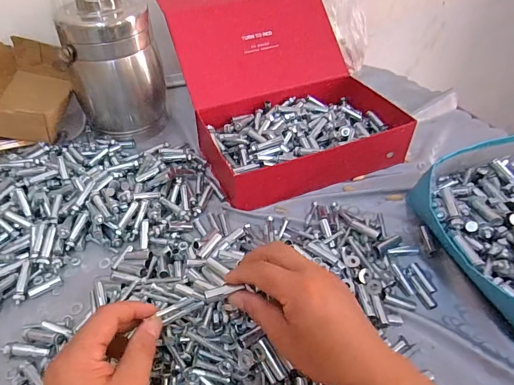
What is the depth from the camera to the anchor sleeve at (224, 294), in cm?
33.0
